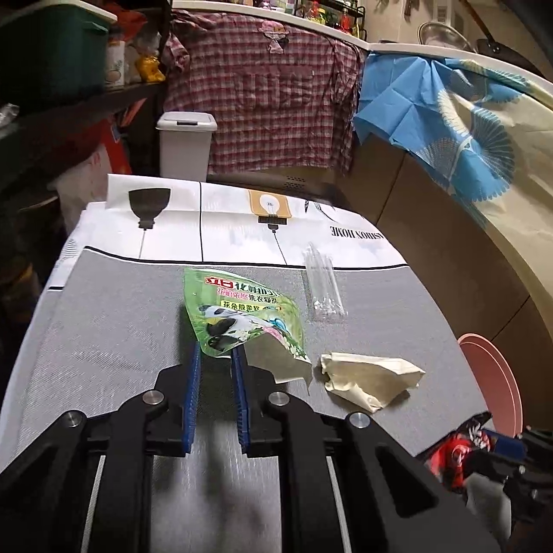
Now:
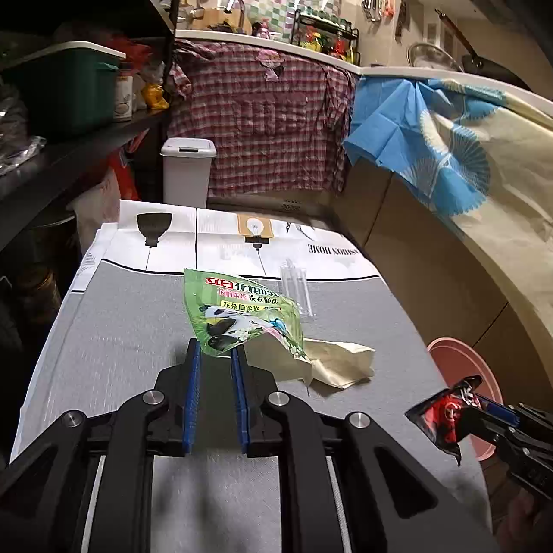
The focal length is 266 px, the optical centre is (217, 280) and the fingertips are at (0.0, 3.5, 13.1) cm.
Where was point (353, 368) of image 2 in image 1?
[394, 390]
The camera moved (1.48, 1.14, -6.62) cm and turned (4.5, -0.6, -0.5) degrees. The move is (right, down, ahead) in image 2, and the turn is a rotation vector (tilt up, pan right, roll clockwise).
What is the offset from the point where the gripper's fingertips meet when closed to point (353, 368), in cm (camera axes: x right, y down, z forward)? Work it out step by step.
In image 1: (394, 390)
Lens distortion: too large to triangulate
Estimated depth ≈ 22.7 cm
Right of the camera ≈ 13.4 cm
Down from the camera ≈ 8.6 cm
From the fingertips = (right, down, depth) - fingertips = (13.4, 8.6, 22.7) - (0.0, 3.5, 13.1) = (13.4, 5.1, 9.6) cm
If I closed now, would that point be between the fingertips? no
